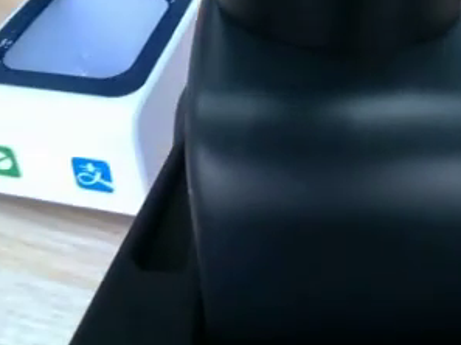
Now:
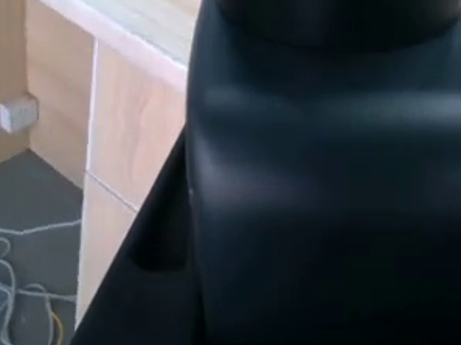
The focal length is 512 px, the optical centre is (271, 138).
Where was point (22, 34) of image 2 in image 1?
out of view
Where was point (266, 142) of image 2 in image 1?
on the gripper
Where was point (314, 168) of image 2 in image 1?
on the gripper
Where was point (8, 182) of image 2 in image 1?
out of view
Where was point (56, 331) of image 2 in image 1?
out of view
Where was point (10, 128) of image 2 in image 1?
out of view
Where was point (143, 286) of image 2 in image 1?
on the gripper
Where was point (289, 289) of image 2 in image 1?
on the gripper
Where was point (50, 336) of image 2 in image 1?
out of view
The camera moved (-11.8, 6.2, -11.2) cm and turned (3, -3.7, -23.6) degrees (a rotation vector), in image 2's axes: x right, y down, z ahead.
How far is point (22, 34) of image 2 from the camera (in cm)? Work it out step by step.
Same point in image 1: out of view, so can't triangulate
Depth by eye ≈ 120.4 cm
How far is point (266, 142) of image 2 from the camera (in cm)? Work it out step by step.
Same point in image 1: it moves with the camera, so can't triangulate
Depth by eye ≈ 5.5 cm
